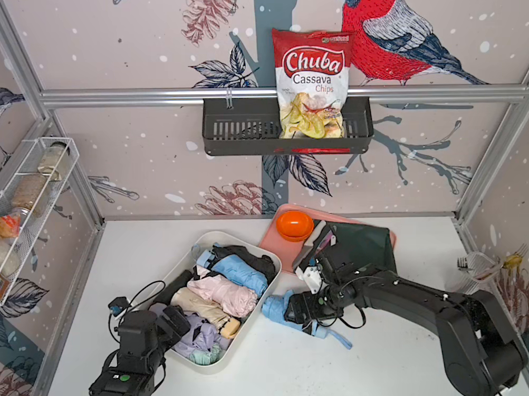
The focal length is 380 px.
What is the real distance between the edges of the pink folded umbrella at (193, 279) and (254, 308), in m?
0.170
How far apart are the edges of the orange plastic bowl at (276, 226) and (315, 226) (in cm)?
11.4
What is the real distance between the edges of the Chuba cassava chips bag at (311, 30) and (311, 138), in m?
0.230
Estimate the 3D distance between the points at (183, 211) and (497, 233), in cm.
95.2
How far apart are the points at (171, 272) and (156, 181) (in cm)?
33.1
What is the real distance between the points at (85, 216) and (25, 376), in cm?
51.5
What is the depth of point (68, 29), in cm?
84.8
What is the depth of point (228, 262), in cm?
96.6
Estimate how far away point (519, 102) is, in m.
0.952
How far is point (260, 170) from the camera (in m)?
1.159
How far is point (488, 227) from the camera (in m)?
1.154
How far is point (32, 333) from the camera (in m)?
0.950
